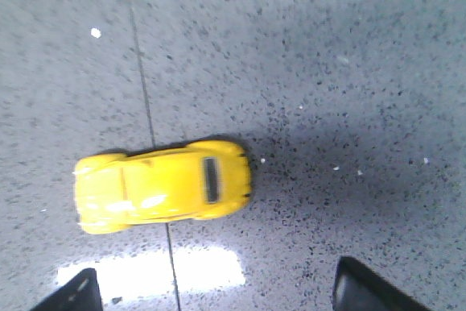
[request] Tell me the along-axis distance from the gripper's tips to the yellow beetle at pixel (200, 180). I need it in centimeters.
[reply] 11.4 cm ahead.
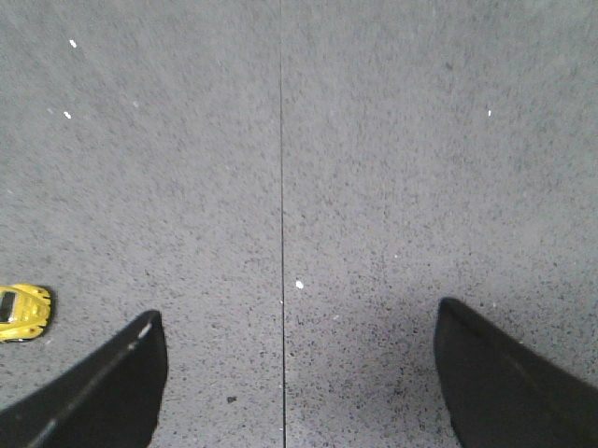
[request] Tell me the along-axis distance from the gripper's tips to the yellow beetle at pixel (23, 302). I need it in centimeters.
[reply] 23.0 cm ahead.
